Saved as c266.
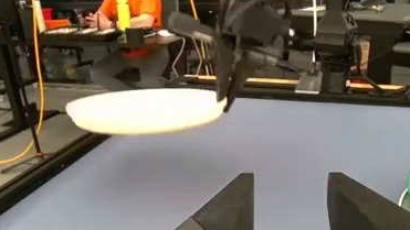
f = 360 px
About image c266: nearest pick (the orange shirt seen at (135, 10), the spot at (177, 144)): spot at (177, 144)
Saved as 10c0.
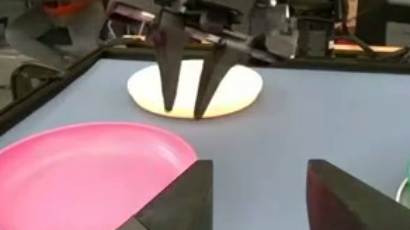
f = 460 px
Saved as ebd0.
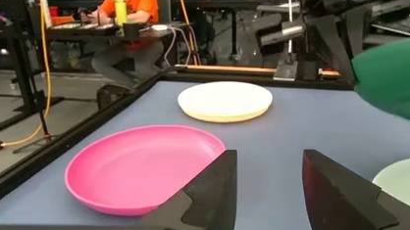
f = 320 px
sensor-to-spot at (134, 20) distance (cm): 226
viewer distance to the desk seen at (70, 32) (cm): 208
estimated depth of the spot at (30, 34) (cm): 215
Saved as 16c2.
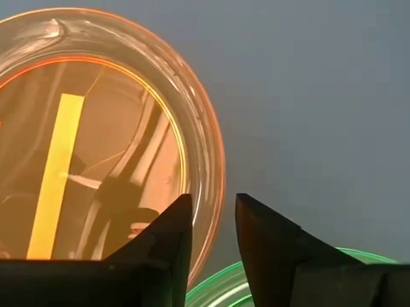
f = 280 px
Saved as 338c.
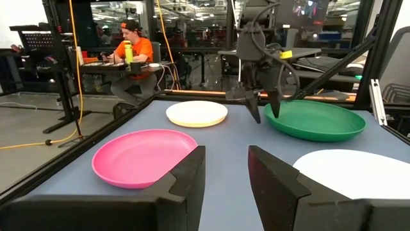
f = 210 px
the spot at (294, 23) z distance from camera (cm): 102
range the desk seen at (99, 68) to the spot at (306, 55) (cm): 180
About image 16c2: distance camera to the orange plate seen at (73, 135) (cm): 13
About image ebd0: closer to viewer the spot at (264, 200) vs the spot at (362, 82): spot at (362, 82)
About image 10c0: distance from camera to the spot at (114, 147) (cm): 48
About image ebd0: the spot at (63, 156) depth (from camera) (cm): 48
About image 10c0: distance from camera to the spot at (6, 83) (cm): 304
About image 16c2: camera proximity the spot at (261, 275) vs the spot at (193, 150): spot at (261, 275)
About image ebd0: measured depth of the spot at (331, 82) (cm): 71
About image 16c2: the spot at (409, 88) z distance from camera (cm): 14
